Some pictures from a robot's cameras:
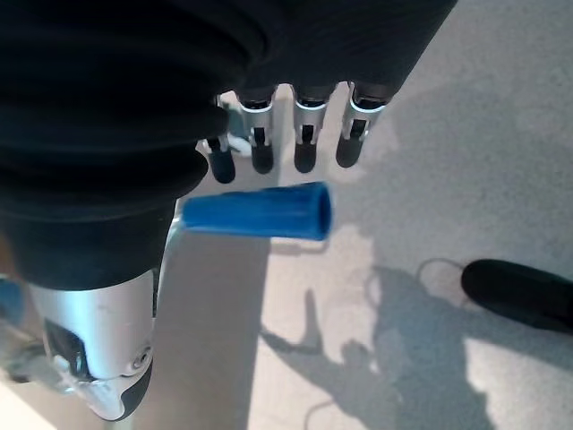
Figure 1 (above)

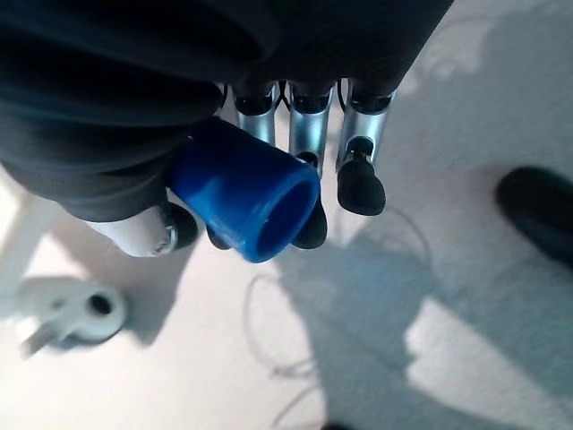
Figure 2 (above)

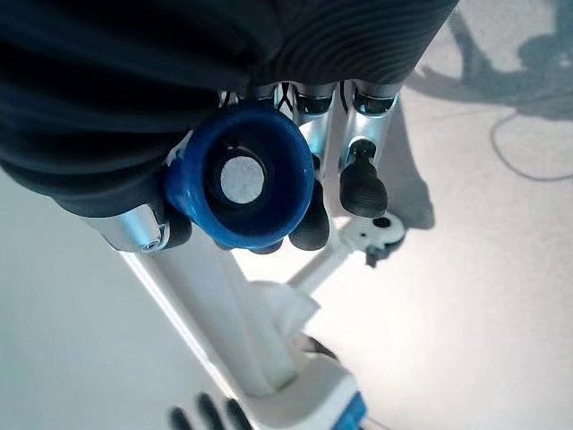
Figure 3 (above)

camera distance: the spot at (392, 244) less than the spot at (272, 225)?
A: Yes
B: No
B: No
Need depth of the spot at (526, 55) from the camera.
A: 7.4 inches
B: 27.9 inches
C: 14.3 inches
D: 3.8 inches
C: 14.3 inches
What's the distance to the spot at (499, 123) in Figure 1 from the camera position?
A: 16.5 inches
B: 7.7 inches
A: 16.5 inches
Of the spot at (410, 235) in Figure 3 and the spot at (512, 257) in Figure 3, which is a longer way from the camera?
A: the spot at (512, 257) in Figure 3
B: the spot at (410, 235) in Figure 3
B: the spot at (410, 235) in Figure 3
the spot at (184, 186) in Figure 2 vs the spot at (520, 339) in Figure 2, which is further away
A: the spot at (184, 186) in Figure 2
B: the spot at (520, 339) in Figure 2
B: the spot at (520, 339) in Figure 2
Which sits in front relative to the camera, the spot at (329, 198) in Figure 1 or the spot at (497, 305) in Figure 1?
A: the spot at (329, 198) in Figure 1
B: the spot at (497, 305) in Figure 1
A: the spot at (329, 198) in Figure 1
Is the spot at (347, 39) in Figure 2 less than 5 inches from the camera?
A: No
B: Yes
B: Yes
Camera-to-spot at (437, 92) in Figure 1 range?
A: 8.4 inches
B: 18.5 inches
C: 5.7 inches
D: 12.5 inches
B: 18.5 inches
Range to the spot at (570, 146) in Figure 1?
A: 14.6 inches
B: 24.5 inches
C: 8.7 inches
A: 14.6 inches
